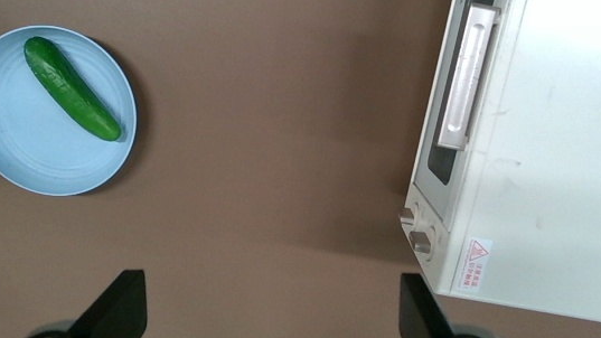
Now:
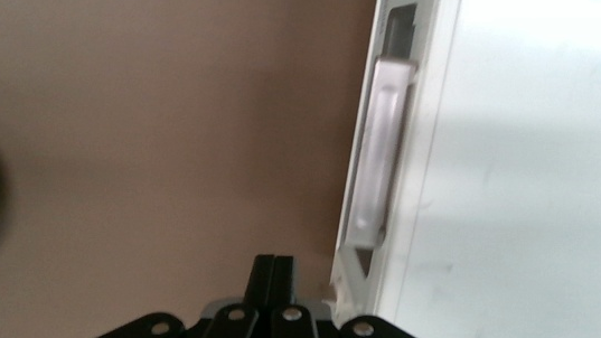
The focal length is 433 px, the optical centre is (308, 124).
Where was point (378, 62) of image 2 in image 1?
[471, 6]
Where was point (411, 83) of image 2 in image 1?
[495, 23]
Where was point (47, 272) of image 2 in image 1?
[173, 190]
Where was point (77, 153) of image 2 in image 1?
[208, 94]
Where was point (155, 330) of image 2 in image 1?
on the gripper
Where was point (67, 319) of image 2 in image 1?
[185, 232]
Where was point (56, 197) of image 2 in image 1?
[187, 128]
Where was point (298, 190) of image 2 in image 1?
[380, 135]
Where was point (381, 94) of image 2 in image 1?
[472, 30]
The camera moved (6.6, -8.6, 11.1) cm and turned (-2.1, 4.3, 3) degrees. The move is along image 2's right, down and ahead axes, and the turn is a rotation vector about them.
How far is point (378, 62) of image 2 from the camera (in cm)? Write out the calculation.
Same point in image 1: (471, 6)
Lens distortion: small
Without the rotation = (471, 6) rotated by (2.1, -4.3, -3) degrees = (430, -16)
Shift in y = -16 - 62 = -78 px
Pixels from centre = -16 - 124 = -140 px
Depth = (focal length * move down - pixels from centre * move ahead) / shift = (433 * (-8.6) - (-140) * 11.1) / (-78) = (-3723.8 - (-1554)) / (-78) = -2169.8 / (-78) = 27.8 cm
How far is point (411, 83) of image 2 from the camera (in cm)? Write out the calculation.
Same point in image 1: (495, 23)
Lens distortion: small
Without the rotation = (495, 23) rotated by (2.1, -4.3, -3) degrees = (453, 1)
Shift in y = 1 - 83 = -82 px
Pixels from centre = 1 - 124 = -123 px
Depth = (focal length * move down - pixels from centre * move ahead) / shift = (433 * (-8.6) - (-123) * 11.1) / (-82) = (-3723.8 - (-1365.3)) / (-82) = -2358.5 / (-82) = 28.8 cm
